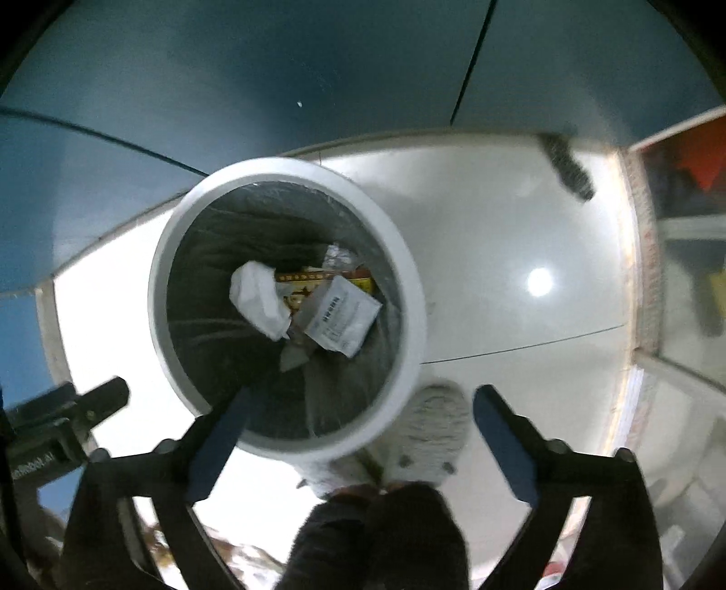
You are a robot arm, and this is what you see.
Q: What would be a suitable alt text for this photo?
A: A top-down view of a lined trash bin with a little litter in it, standing on a shiny pale tiled floor.
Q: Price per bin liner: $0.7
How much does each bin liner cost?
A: $0.7
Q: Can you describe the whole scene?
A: The camera looks down on a round bin holding a few discarded wrappers and a crumpled white item, set on glossy pale tiles beside blue panels. Someone in dark trousers and fuzzy grey footwear stands next to it, and dark gripper fingers show at the bottom of the view. A framed, see-through panel runs along the right side.
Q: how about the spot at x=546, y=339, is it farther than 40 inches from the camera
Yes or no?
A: no
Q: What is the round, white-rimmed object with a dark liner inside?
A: A trash bin
